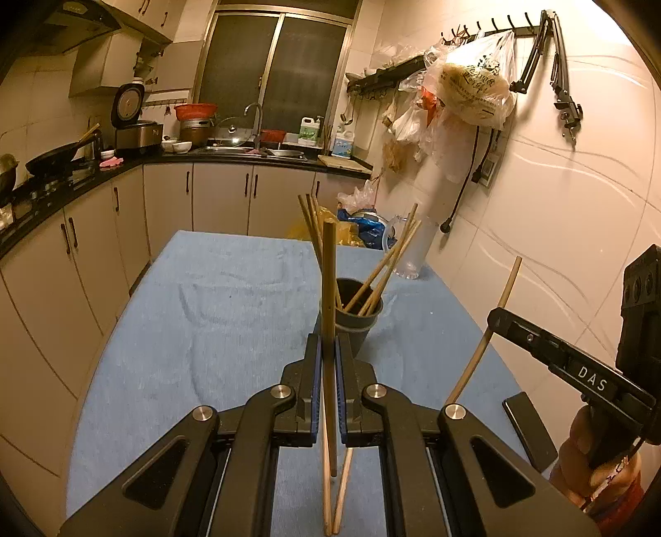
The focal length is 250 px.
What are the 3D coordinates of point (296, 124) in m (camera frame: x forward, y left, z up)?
(1.749, 0.259, 1.197)

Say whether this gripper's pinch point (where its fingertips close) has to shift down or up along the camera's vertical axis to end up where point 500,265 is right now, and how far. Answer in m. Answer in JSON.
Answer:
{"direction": "up", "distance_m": 0.062}

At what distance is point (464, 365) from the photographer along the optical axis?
39.4 cm

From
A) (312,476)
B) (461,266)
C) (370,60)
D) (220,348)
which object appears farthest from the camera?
(370,60)

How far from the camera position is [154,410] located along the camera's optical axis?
218mm

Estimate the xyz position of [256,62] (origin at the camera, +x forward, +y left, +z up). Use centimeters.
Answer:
(137.5, 54.9, 162.8)

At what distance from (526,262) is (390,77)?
3.848 feet

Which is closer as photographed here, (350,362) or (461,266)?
(350,362)

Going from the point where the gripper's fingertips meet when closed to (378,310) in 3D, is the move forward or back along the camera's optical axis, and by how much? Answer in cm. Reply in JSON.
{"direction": "forward", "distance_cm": 19.5}

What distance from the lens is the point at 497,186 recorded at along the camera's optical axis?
581 millimetres

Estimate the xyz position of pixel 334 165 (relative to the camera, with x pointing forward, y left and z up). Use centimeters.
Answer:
(138.4, -3.0, 63.9)

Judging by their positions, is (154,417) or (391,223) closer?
(154,417)

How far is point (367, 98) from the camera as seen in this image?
146.6 centimetres

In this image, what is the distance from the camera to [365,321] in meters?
0.313

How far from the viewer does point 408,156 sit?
3.430 ft

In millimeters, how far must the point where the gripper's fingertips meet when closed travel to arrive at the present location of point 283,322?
285

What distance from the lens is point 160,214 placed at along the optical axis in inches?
52.05

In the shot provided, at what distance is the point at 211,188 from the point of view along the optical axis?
4.342 ft

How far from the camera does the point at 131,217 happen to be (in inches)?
44.13

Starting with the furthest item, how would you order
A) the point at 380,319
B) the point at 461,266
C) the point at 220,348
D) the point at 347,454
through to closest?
the point at 461,266 > the point at 380,319 > the point at 220,348 > the point at 347,454

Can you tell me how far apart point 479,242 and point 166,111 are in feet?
6.997

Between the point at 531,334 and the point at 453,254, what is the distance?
0.719 m

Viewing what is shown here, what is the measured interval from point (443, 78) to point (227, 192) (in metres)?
1.263

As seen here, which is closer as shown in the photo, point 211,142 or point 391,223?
point 391,223

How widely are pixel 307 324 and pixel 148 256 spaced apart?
1.593 metres

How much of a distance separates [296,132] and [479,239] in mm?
1678

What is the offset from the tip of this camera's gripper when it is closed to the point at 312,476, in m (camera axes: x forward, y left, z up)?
(0.078, 0.017, -0.178)
